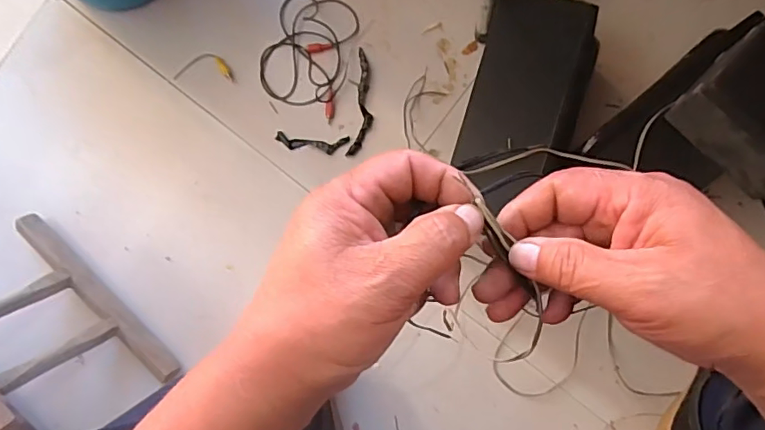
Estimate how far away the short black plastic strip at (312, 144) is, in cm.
74.9
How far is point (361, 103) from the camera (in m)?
0.742
